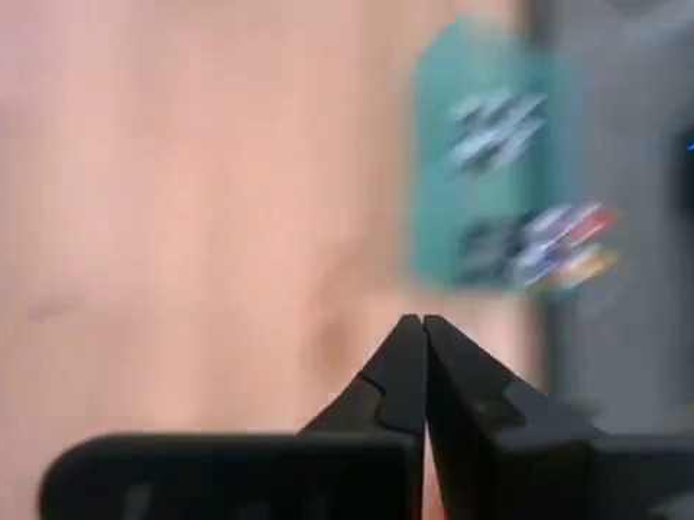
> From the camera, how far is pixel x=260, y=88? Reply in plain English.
The camera is separated from pixel x=260, y=88 by 39.5 centimeters.
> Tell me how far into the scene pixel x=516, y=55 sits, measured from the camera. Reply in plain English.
Relative to the camera, pixel x=516, y=55 sits at a depth of 56.6 centimeters.
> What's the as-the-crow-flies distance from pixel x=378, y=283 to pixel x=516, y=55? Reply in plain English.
The direct distance between pixel x=378, y=283 and pixel x=516, y=55 works out to 35.4 centimeters.
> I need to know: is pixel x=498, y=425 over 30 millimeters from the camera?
Yes.
